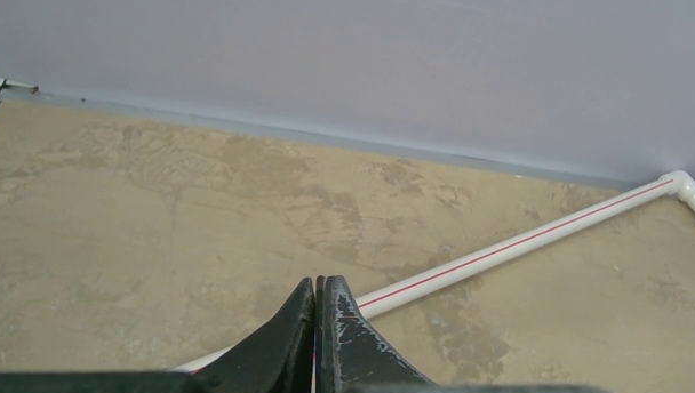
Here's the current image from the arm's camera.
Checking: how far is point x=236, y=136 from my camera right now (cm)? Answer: 64.2 cm
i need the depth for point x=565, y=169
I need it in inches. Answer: 29.8 in
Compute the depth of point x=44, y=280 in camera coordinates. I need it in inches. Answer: 18.9 in
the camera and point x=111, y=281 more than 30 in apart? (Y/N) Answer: N
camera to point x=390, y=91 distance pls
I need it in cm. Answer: 63.0 cm
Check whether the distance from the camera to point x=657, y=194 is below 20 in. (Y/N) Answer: N
